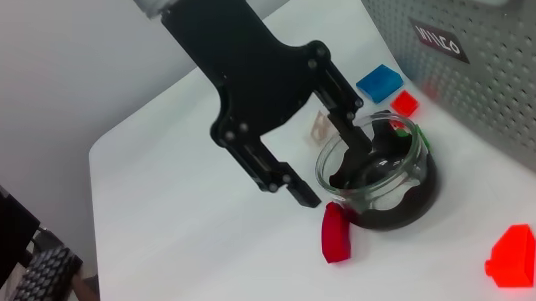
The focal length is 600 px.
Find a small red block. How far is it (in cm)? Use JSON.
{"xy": [336, 244], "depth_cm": 40.8}
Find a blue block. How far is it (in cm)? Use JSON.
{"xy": [383, 81], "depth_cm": 53.3}
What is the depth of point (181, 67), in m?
0.849
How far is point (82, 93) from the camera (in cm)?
82.1
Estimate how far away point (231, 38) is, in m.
0.353
